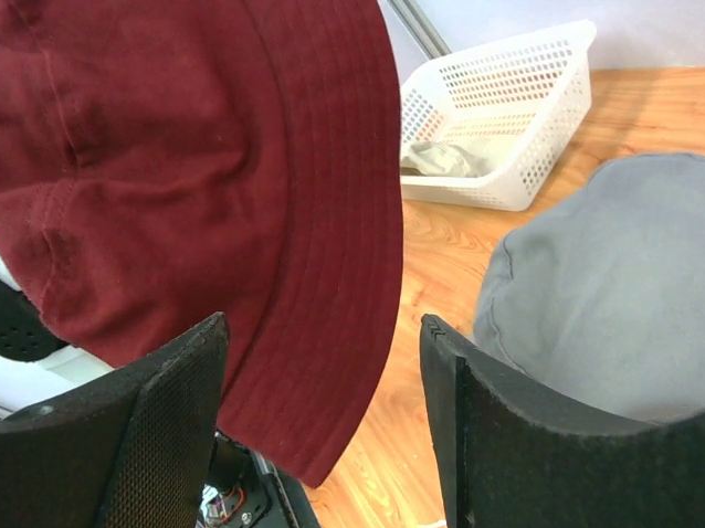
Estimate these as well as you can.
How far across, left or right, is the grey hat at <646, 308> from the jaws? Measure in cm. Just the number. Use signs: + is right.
12.5

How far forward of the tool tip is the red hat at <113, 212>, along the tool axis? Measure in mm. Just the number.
36

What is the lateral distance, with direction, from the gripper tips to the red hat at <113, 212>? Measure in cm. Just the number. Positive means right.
-7.3

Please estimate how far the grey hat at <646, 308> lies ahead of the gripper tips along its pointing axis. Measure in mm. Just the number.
25

